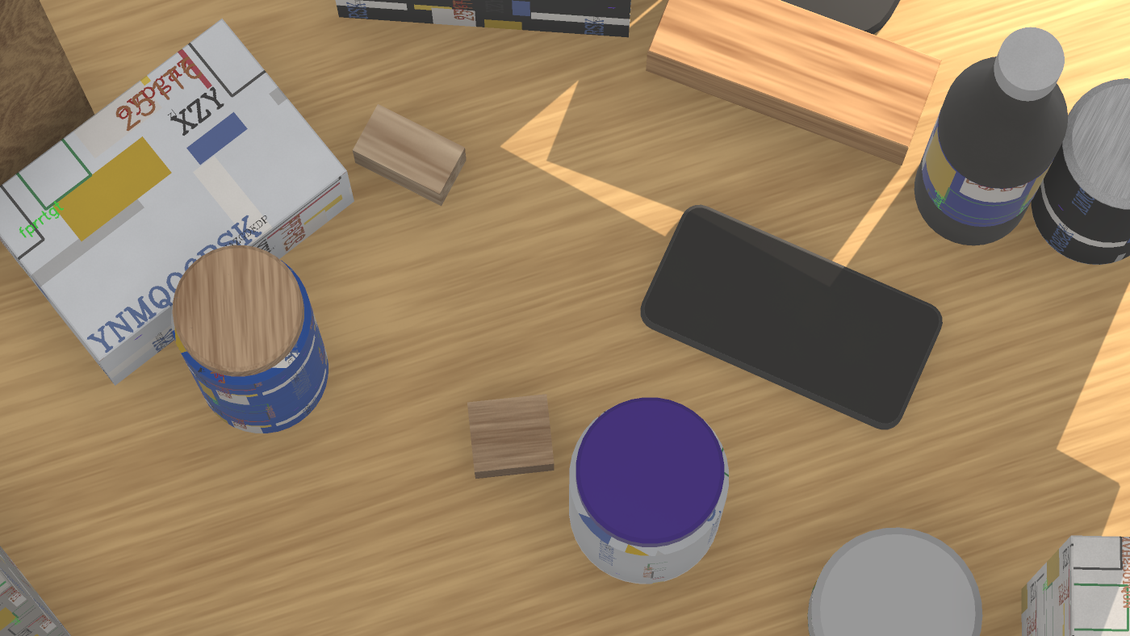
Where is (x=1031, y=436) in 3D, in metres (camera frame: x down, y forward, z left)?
(0.060, 1.734, -0.238)

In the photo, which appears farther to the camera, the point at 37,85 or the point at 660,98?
the point at 660,98

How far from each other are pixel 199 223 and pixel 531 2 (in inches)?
8.06

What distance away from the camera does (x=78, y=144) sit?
170.3cm

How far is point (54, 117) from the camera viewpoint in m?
1.71

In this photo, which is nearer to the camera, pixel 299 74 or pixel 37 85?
pixel 37 85

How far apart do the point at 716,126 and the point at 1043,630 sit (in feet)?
1.06

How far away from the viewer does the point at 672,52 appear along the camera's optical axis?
5.714 feet

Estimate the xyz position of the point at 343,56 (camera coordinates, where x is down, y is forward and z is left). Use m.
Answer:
(-0.137, 1.778, 0.116)

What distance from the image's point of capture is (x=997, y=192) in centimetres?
165.1

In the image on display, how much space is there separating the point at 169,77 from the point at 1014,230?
0.44 meters

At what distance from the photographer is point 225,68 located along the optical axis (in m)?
1.71

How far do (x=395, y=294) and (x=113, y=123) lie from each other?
0.17 metres

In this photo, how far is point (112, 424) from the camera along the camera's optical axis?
1.74 meters

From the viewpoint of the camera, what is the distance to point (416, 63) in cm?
177.7

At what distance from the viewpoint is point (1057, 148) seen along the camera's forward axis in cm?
162.3
